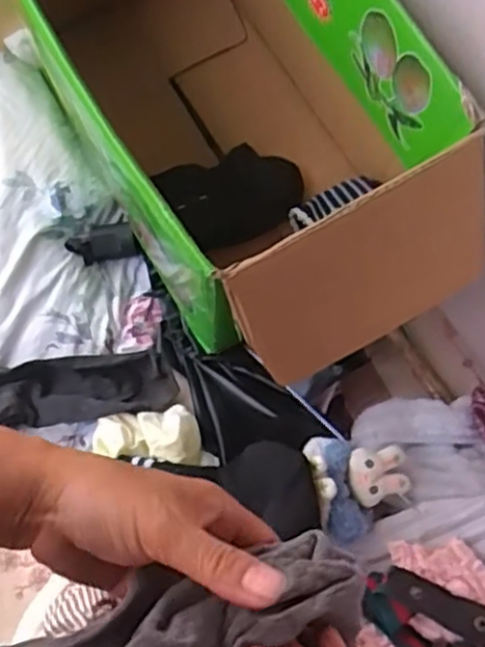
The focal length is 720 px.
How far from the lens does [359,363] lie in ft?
2.247

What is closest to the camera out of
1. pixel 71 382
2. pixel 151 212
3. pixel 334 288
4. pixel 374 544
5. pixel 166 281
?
pixel 151 212

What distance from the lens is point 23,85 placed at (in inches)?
29.25

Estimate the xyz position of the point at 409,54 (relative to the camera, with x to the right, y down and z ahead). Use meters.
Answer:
(0.132, -0.213, 0.564)

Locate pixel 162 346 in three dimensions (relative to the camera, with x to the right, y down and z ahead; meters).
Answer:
(-0.081, 0.023, 0.722)

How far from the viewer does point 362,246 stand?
536 millimetres

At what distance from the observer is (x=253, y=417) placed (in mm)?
666

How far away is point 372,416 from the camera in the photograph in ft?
2.180

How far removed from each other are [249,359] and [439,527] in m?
0.223

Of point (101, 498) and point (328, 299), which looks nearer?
point (101, 498)

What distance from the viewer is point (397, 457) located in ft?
2.009

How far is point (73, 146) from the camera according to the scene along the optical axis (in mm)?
760

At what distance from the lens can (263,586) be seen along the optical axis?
0.273 metres

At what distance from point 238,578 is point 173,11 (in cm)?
68.6

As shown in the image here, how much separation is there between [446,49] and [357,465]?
0.358m

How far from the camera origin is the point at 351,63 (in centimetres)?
63.3

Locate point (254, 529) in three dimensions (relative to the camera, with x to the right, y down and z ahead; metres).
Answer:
(0.005, 0.094, 0.335)

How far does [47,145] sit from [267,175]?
8.95 inches

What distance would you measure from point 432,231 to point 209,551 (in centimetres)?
34.9

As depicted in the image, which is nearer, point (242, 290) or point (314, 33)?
point (242, 290)

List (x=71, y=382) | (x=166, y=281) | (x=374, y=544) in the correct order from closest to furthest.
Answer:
(x=374, y=544)
(x=71, y=382)
(x=166, y=281)

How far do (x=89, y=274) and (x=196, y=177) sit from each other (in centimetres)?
14.7

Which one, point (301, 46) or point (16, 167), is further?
point (301, 46)
